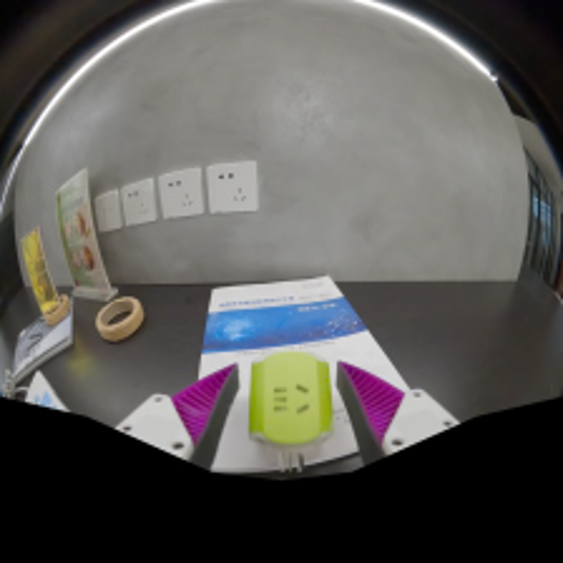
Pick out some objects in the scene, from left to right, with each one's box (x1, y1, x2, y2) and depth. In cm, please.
- beige tape roll: [96, 297, 143, 342]; 29.8 cm
- white wall socket: [96, 191, 123, 234]; 36.1 cm
- white wall socket: [121, 178, 158, 226]; 34.9 cm
- white wall socket: [158, 168, 204, 219]; 35.0 cm
- blue and white book: [199, 276, 410, 473]; 29.2 cm
- white wall socket: [206, 161, 259, 214]; 34.7 cm
- green plug adapter: [249, 352, 332, 465]; 13.3 cm

